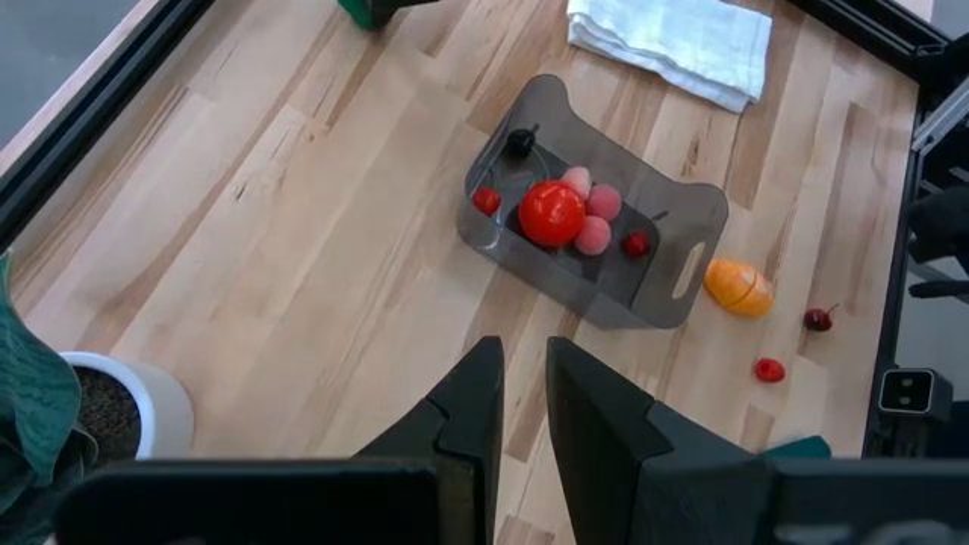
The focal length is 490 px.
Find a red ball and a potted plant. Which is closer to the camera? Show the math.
Red ball: at (553, 206), depth: about 40.3 cm
Potted plant: at (52, 401), depth: about 17.8 cm
Comparison: 17.8 < 40.3
Closer to the camera: potted plant
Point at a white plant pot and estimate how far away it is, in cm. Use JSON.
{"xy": [162, 401], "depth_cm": 29.3}
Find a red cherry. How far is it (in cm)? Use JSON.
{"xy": [768, 368], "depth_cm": 45.7}
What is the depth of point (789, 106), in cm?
56.3
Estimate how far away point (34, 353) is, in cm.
16.9
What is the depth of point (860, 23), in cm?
60.7
